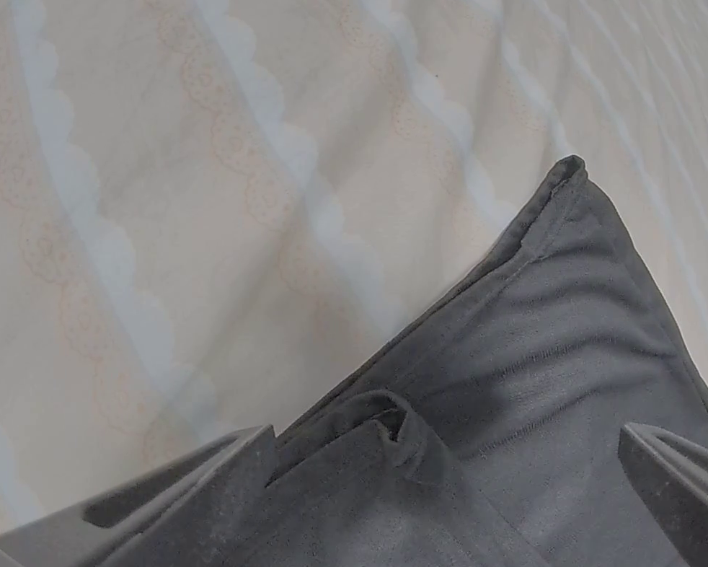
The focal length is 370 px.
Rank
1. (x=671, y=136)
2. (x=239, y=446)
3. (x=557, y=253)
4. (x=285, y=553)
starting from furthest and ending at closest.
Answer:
(x=671, y=136)
(x=557, y=253)
(x=285, y=553)
(x=239, y=446)

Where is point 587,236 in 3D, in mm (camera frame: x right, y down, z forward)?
(126, -25, 177)

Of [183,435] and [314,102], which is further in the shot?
[314,102]

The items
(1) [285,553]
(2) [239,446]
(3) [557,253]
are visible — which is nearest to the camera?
(2) [239,446]

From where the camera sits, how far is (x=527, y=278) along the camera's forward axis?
0.547 feet

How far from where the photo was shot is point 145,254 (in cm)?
12.7

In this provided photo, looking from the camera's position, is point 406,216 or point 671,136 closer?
point 406,216

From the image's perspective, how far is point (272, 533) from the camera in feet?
0.40

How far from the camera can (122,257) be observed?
0.12 metres

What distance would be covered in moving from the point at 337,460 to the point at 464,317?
0.250ft

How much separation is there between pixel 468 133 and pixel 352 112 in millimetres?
59

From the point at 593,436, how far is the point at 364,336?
141mm

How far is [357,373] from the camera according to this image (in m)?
0.14

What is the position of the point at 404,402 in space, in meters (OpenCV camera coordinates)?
(0.018, 0.046, 0.141)

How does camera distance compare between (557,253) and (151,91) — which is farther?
(557,253)

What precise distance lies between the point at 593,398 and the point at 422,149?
160 mm

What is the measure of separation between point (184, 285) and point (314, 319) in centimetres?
4.7

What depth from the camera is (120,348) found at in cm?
12.1

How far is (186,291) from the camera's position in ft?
0.42

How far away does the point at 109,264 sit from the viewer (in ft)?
0.40

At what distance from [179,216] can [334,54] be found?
0.10 meters

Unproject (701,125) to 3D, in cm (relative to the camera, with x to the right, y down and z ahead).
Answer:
(37.5, -17.4, 27.5)

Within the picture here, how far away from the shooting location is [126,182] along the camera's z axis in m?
0.13
